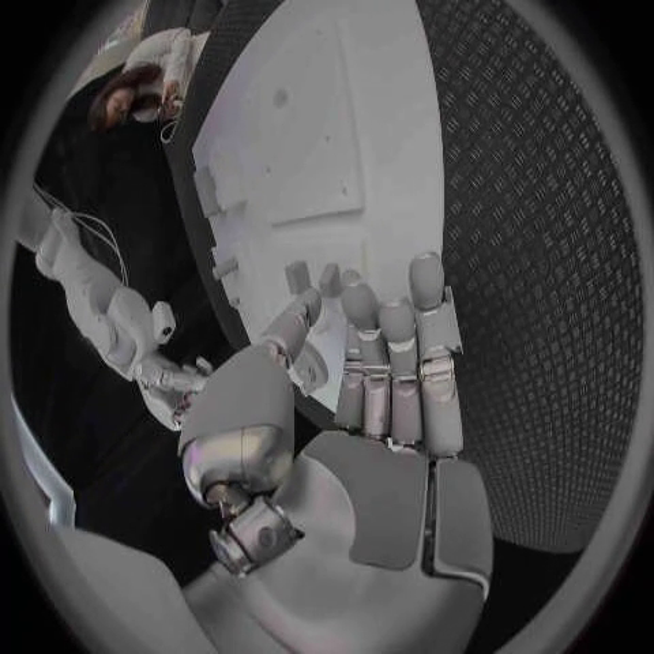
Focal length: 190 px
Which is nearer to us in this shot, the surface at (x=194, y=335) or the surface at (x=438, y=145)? surface at (x=438, y=145)
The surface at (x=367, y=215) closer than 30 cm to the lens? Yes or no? yes
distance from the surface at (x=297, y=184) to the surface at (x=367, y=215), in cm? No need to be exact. 6
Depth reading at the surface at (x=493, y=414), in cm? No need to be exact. 11
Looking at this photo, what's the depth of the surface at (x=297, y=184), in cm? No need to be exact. 13
